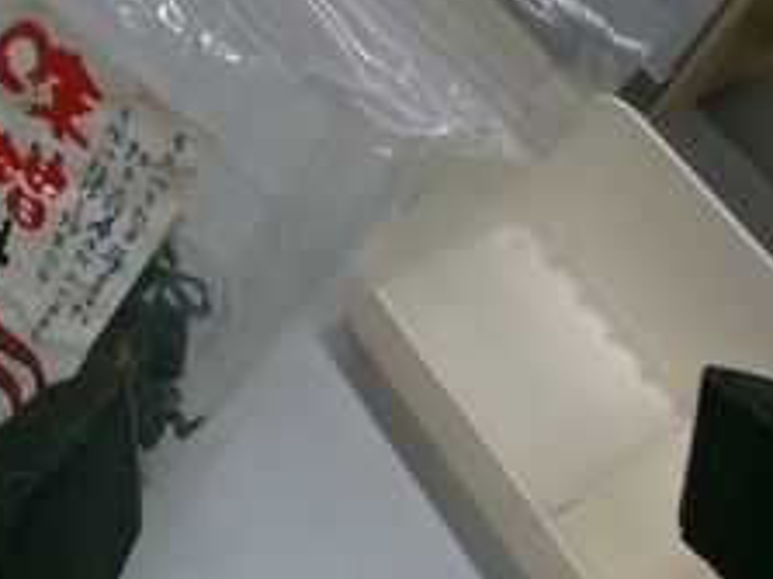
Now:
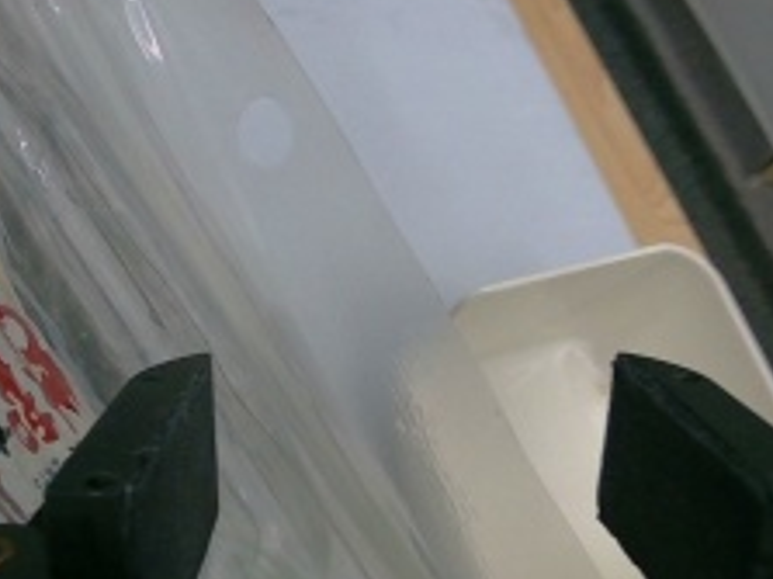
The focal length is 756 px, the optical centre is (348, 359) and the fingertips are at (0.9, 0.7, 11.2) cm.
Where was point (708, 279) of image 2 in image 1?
[655, 143]
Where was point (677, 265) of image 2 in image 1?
[618, 124]
